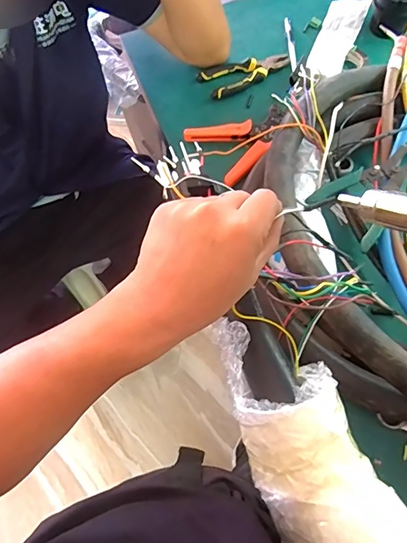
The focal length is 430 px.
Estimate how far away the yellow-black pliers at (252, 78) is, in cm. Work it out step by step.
Edge pixels: (197, 80), (289, 59)
Actual size across the view ~ 17.0 cm
Size in the image = sqrt((289 - 197)**2 + (80 - 59)**2) = 94 px
Depth = focal length * actual size / size in the image = 430 * 17.0 / 94 = 77.8 cm
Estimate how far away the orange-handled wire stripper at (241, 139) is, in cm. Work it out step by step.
Edge pixels: (285, 112), (223, 177)
Actual size across the view ~ 14.7 cm
Size in the image = sqrt((285 - 223)**2 + (177 - 112)**2) = 90 px
Depth = focal length * actual size / size in the image = 430 * 14.7 / 90 = 70.2 cm
